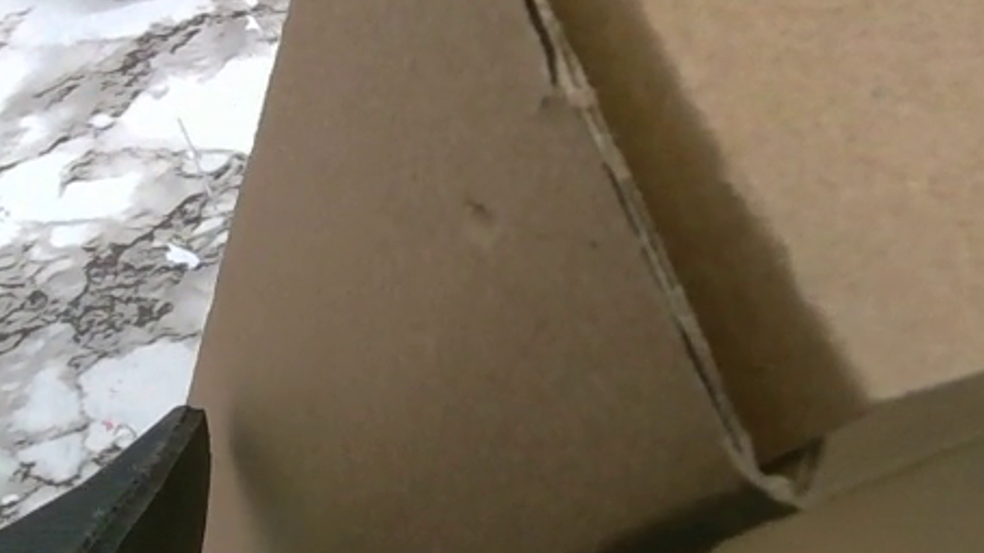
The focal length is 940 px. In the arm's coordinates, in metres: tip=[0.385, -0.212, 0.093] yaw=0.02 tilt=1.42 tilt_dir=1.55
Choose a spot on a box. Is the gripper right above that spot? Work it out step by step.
Box: at (766, 124)
Going straight down, the gripper lands at: (318, 428)
Gap right in the picture ≈ 0.008 m
Gap up in the picture ≈ -0.022 m, after correcting for the viewing angle (in raw pixels, the point is above the landing spot)
Picture right, in the arm's axes = (cos(yaw), sin(yaw)) = (cos(0.02), sin(0.02)) = (1.000, 0.020)
Picture up, in the arm's axes = (-sin(yaw), cos(yaw)) = (-0.020, 1.000)
Move = gap right * picture right + gap up * picture up = 0.008 * (1.000, 0.020) + (-0.022) * (-0.020, 1.000) = (0.008, -0.022) m
New position = tip + move = (0.385, -0.212) + (0.008, -0.022) = (0.393, -0.234) m
Distance to move = sqrt(0.008^2 + (-0.022)^2) = 0.023 m
Lined up (within 0.02 m)? 0.023 >= 0.02, so no
